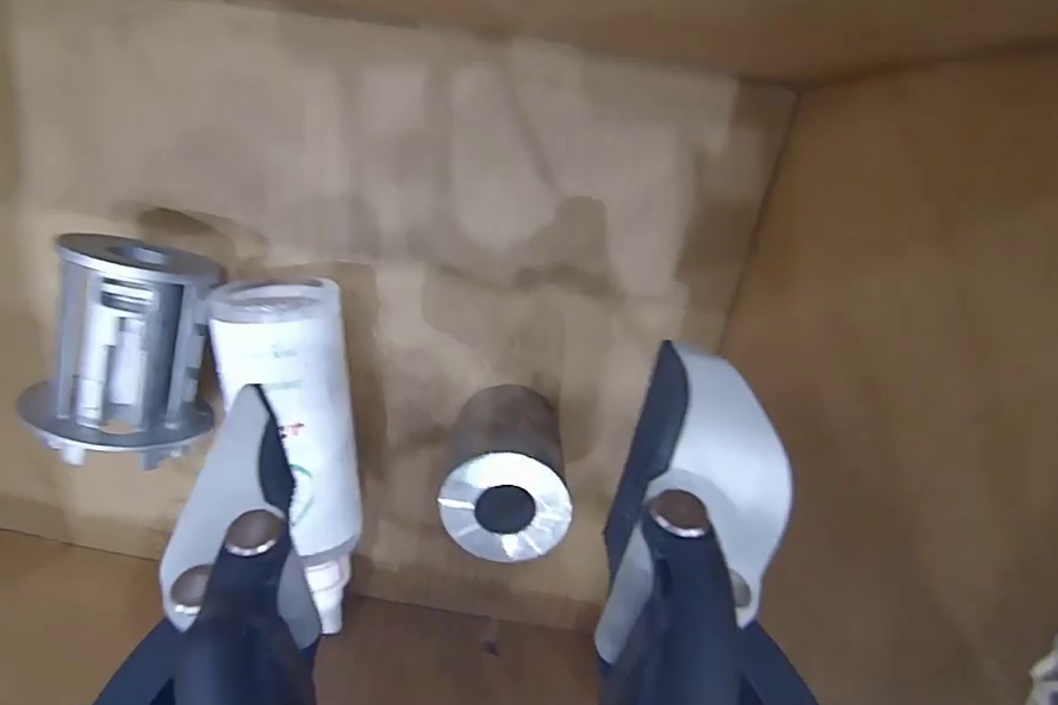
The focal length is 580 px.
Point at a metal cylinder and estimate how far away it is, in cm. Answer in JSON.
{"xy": [506, 505], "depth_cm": 16.5}
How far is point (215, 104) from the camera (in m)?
0.18
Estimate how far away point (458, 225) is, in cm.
18.7
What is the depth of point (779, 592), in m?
0.15
